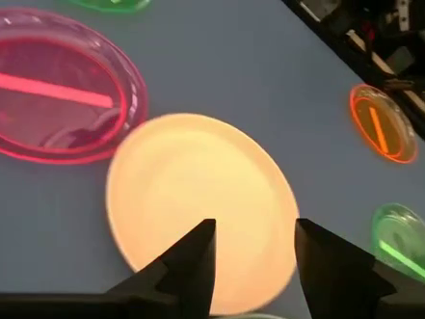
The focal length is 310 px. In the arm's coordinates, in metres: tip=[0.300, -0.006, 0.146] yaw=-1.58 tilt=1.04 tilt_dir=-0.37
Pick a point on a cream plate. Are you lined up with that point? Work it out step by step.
Cream plate: pixel (199, 206)
Spot straight below the gripper: (126, 307)
Gap right in the image ≈ 0.050 m
Gap up in the image ≈ 0.093 m
Image right, in the arm's axes = (cos(yaw), sin(yaw)) = (cos(-1.58), sin(-1.58)) = (-0.009, -1.000)
Image up, in the arm's axes = (-sin(yaw), cos(yaw)) = (1.000, -0.009)
Move = gap right × image right + gap up × image up = 0.050 × (-0.009, -1.000) + 0.093 × (1.000, -0.009) = (0.093, -0.051) m
Goal = tip + move = (0.300, -0.006) + (0.093, -0.051) = (0.393, -0.057) m
Distance to move = √(0.093² + (-0.051)²) = 0.106 m
Lined up (within 0.02 m)? 0.106 ≥ 0.02, so no
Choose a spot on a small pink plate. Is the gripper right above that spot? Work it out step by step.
Small pink plate: pixel (35, 88)
Spot straight below the gripper: (126, 307)
Gap right in the image ≈ -0.108 m
Gap up in the image ≈ 0.162 m
Image right, in the arm's axes = (cos(yaw), sin(yaw)) = (cos(-1.58), sin(-1.58)) = (-0.009, -1.000)
Image up, in the arm's axes = (-sin(yaw), cos(yaw)) = (1.000, -0.009)
Move = gap right × image right + gap up × image up = -0.108 × (-0.009, -1.000) + 0.162 × (1.000, -0.009) = (0.163, 0.107) m
Goal = tip + move = (0.300, -0.006) + (0.163, 0.107) = (0.463, 0.101) m
Distance to move = √(0.163² + 0.107²) = 0.195 m
Lined up (within 0.02 m)? 0.195 ≥ 0.02, so no
